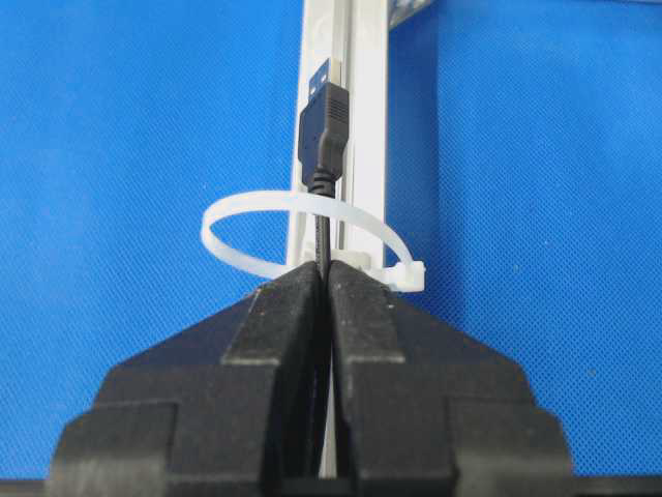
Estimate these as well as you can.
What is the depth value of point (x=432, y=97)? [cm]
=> Looks like 25.6 cm.
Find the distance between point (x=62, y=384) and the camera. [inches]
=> Point (x=62, y=384) sits about 8.2 in away.
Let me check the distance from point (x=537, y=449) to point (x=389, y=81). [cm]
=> Roughly 20.4 cm.
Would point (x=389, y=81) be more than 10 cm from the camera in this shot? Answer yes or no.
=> yes
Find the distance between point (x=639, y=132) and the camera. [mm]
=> About 253 mm.
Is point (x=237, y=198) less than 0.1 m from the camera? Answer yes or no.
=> no
